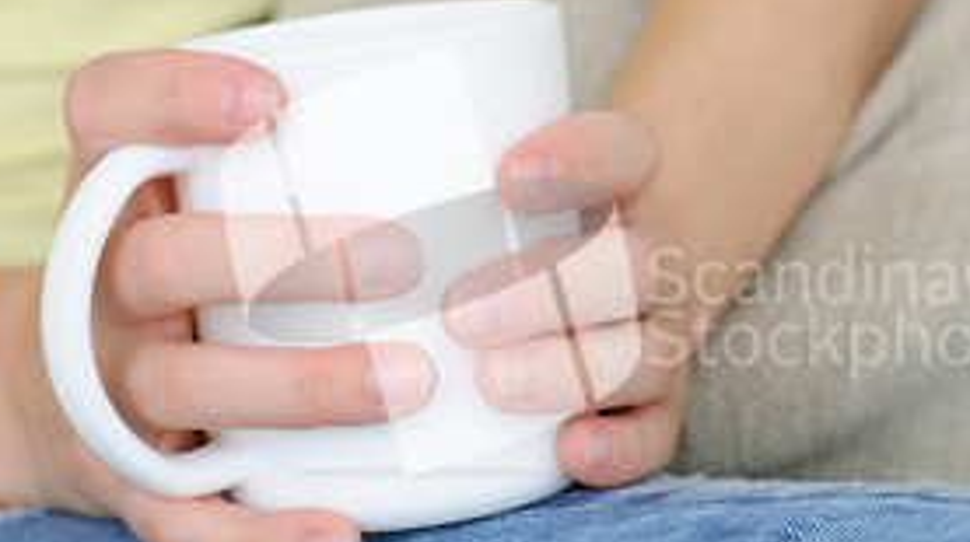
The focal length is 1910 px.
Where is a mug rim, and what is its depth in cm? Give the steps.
Pixel: (358, 19)
Opposite edges: (180, 47), (555, 5)
Apparent size = sqrt((555 - 180)^2 + (47 - 5)^2) = 377 px
True size: about 9.0 cm
Distance from the camera = focal length * true size / apparent size = 1910 * 9.0 / 377 = 45.6 cm
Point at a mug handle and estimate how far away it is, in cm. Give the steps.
Pixel: (78, 330)
Opposite edges: (89, 173), (141, 487)
Apparent size = sqrt((141 - 89)^2 + (487 - 173)^2) = 318 px
True size: about 6.8 cm
Distance from the camera = focal length * true size / apparent size = 1910 * 6.8 / 318 = 40.8 cm
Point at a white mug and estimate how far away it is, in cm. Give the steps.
Pixel: (358, 162)
Opposite edges: (239, 498), (492, 1)
Apparent size = sqrt((492 - 239)^2 + (498 - 1)^2) = 558 px
True size: about 12.1 cm
Distance from the camera = focal length * true size / apparent size = 1910 * 12.1 / 558 = 41.4 cm
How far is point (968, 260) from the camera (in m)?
0.600
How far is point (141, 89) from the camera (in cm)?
41.2
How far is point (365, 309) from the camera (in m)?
0.418
